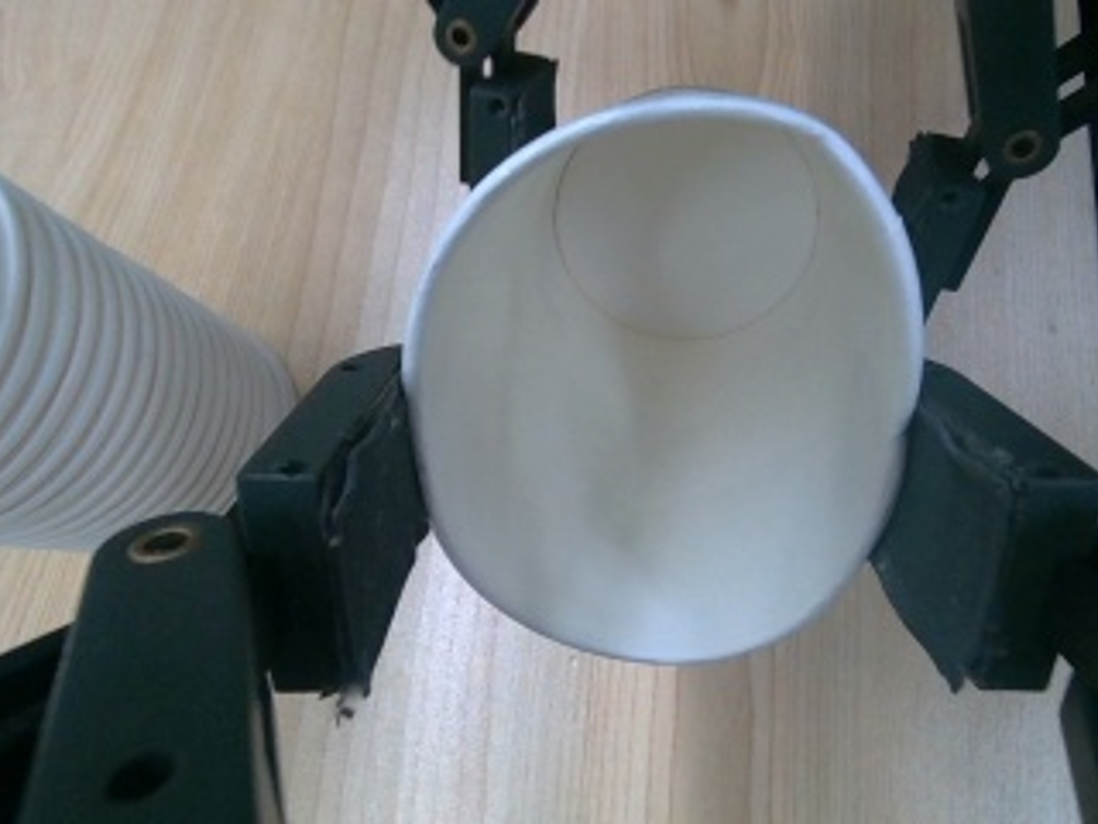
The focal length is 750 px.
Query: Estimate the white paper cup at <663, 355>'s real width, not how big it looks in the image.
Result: Approximately 6.2 centimetres
